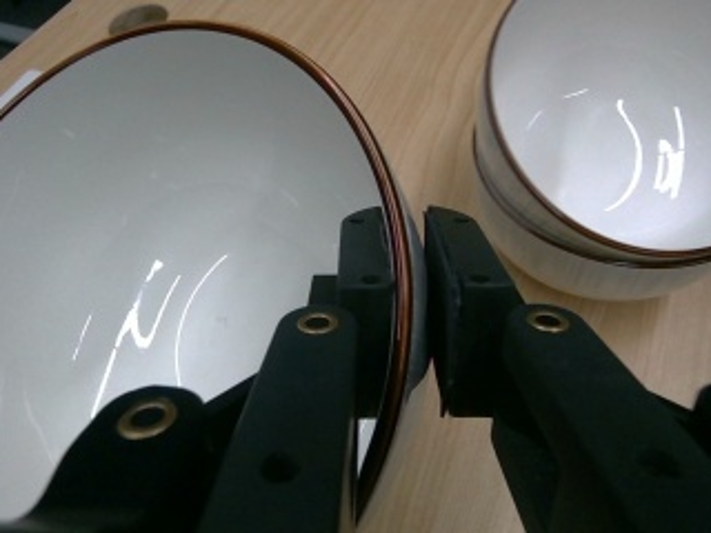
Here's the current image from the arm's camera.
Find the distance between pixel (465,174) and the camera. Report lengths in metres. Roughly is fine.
0.26 metres.
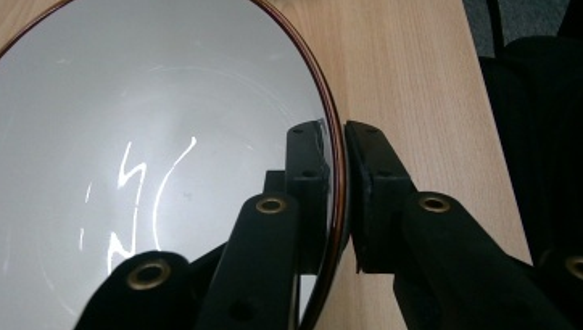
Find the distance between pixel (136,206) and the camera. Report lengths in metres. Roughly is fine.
0.18 metres.
